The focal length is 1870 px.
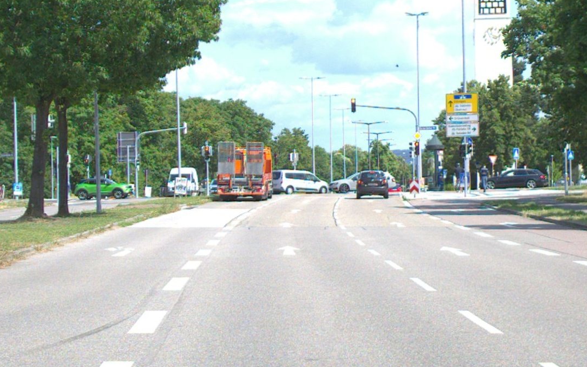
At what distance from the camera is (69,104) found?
6199 cm

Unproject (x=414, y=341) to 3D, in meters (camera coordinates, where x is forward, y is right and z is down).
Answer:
(17.17, 1.11, 1.44)

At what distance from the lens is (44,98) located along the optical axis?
59.7 meters

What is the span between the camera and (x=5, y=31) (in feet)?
198

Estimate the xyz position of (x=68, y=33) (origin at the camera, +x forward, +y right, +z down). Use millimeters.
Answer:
(58121, -6984, -4633)

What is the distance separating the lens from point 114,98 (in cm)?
7122

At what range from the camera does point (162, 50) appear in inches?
2464

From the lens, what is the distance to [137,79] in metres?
64.9

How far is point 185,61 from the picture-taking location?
6367 centimetres

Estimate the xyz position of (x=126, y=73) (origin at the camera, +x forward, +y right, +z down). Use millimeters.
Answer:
(62269, -5555, -3627)

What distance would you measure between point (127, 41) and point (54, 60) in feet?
16.2

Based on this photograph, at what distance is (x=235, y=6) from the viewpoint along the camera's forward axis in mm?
65138

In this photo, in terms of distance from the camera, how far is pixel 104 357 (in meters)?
15.5
